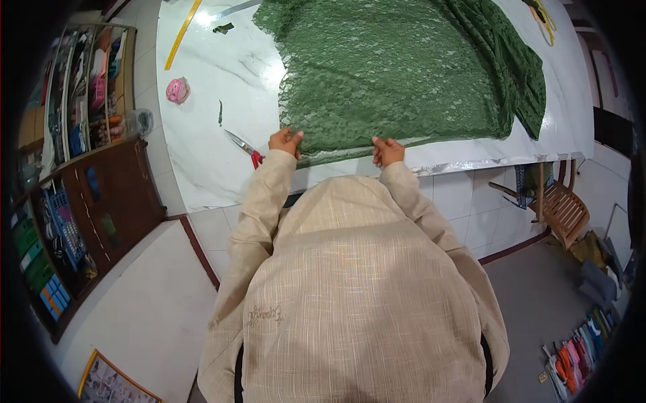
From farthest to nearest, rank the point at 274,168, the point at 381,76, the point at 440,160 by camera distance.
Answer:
the point at 440,160 → the point at 381,76 → the point at 274,168

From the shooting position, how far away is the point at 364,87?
461 mm

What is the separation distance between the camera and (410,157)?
544mm

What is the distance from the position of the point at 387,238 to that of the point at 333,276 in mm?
78

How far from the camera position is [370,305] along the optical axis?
184 mm

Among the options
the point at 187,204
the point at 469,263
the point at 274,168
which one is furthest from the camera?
the point at 187,204

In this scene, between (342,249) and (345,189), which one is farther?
(345,189)

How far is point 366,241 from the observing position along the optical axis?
23.0cm

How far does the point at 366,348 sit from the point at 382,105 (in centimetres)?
51.5

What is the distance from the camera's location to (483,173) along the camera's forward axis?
1.282 meters

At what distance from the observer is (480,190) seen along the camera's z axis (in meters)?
1.346

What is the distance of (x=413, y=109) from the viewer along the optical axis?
0.478 meters

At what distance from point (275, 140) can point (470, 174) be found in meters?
1.396

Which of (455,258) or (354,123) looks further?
(354,123)

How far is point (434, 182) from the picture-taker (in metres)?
1.326

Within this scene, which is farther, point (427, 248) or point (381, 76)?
point (381, 76)

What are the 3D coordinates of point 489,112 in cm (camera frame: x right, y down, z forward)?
(51.5, -28.8, 46.4)

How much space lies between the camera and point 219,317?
0.652 feet

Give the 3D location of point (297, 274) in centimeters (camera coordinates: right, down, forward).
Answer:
(-3.2, 7.5, 20.4)

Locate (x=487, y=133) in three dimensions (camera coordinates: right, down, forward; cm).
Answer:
(50.9, -21.8, 48.4)

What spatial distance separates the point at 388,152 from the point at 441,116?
22.8cm

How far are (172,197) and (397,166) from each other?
5.976ft

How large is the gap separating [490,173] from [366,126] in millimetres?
1411
